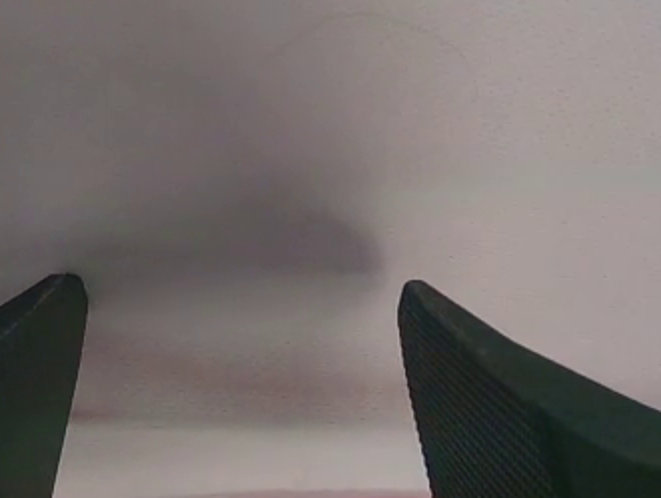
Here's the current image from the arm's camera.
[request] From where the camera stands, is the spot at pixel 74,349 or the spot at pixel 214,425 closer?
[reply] spot at pixel 74,349
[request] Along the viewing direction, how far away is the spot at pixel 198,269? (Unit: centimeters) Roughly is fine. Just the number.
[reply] 15
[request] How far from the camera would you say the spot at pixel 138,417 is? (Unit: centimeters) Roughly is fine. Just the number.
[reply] 16
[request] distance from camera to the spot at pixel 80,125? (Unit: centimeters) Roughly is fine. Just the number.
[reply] 13
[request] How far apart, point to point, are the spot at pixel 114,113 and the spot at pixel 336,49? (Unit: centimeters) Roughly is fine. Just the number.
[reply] 4
